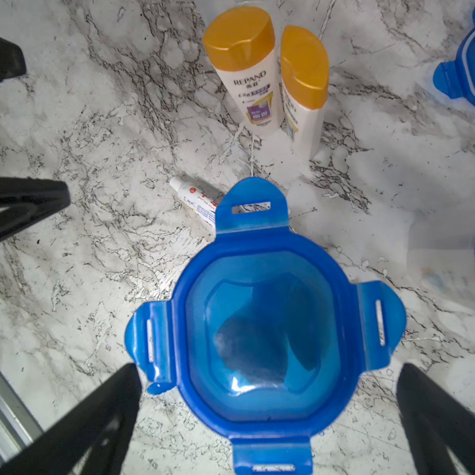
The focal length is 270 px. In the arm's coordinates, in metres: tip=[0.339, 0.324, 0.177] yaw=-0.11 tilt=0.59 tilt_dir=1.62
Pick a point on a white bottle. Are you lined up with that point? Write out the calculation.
White bottle: pixel (238, 37)
Where the gripper would land: (276, 364)
Offset right in the picture ~ -0.025 m
Offset up in the picture ~ 0.162 m
Picture right, in the arm's axes = (cos(yaw), sin(yaw)) = (cos(-0.11), sin(-0.11)) = (0.994, -0.110)
Picture up, in the arm's axes = (-sin(yaw), cos(yaw)) = (0.110, 0.994)
Move = offset right * picture right + offset up * picture up = -0.025 * (0.994, -0.110) + 0.162 * (0.110, 0.994) = (-0.007, 0.164) m
Goal = tip + move = (0.339, 0.324) + (-0.007, 0.164) = (0.332, 0.488) m
Distance to move = sqrt((-0.007)**2 + 0.164**2) = 0.164 m
Lined up (within 0.02 m)? 0.164 >= 0.02, so no
